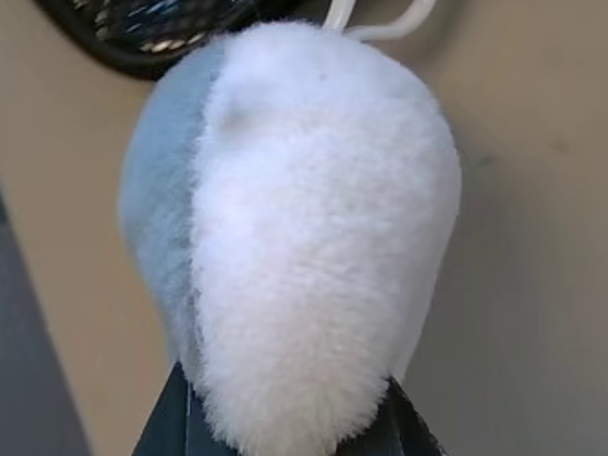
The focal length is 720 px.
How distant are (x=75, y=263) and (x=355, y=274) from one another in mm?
117

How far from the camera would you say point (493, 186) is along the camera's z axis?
0.170 m

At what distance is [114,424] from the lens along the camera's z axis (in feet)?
0.616

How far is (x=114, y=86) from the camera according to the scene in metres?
0.189

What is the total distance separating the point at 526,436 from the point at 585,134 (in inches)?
2.68

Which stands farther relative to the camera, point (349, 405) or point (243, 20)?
point (243, 20)

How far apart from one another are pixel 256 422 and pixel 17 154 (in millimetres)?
137

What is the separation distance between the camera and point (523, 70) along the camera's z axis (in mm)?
169

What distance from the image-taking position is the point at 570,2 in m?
0.167

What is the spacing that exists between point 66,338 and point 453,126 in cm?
11.3

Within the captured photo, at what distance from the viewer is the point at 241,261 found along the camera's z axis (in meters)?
0.096

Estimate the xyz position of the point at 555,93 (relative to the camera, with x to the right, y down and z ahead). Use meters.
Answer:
(0.054, -0.029, 0.167)

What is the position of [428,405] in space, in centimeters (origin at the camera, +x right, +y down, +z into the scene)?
(2.9, 4.2, 17.1)

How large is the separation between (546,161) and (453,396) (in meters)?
0.057

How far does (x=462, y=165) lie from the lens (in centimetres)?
17.1

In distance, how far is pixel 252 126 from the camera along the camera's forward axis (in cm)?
10.3

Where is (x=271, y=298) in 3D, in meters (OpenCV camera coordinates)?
(-0.004, 0.009, 0.094)

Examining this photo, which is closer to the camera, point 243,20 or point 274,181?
point 274,181

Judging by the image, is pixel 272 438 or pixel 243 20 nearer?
pixel 272 438

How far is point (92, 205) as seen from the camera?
0.625 ft
